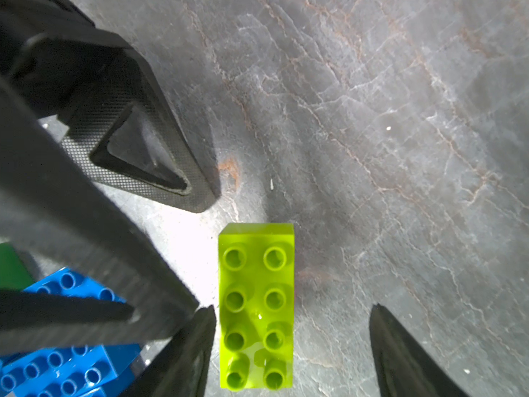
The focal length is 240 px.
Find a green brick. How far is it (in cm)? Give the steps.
Location: (255, 246)
Edge pixels: (220, 307), (293, 307)
Size in the image = 293 - 220 = 73 px
Actual size ≈ 3.0 cm
Distance from the camera = focal length × actual size / size in the image = 240 × 3.0 / 73 = 9.9 cm
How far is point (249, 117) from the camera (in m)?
0.139
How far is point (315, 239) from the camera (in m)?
0.140
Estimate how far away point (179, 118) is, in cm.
14.2
